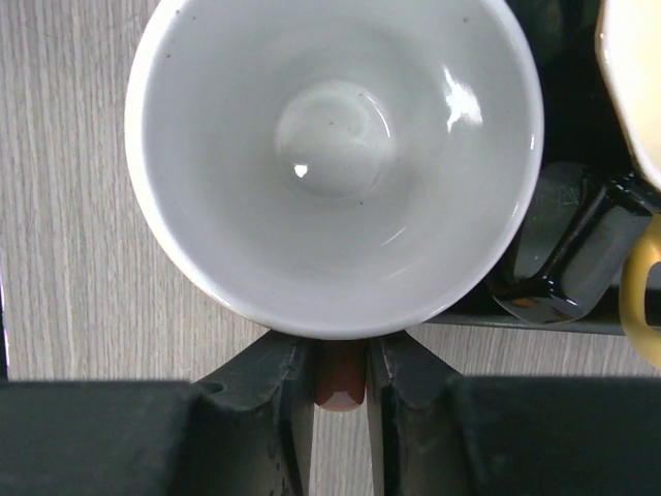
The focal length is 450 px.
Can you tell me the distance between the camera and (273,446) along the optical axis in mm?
79

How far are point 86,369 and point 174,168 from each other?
15.7cm

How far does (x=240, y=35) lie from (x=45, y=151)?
128 millimetres

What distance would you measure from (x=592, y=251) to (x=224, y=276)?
80mm

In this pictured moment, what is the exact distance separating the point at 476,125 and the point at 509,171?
0.059 ft

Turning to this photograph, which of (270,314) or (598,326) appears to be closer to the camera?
(270,314)

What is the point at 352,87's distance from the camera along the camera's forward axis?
5.65 inches

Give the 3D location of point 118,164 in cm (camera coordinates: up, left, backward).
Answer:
(3.5, 8.9, -19.0)

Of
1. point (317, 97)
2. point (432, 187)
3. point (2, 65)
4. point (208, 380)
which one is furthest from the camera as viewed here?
point (2, 65)

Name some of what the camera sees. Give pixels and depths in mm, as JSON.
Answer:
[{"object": "patterned pink cup", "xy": [331, 155], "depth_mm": 155}, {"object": "black cup", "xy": [563, 258], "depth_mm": 96}]

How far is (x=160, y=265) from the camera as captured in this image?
200 mm

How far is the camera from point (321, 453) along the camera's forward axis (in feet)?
0.726

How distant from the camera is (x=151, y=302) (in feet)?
0.668

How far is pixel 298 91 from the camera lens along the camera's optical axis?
142 millimetres

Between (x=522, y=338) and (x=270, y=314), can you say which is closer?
(x=270, y=314)

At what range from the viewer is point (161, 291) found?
203 mm

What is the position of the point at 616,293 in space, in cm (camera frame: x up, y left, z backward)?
(-2.1, -13.2, -19.8)

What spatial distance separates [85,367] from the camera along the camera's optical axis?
21.0 cm
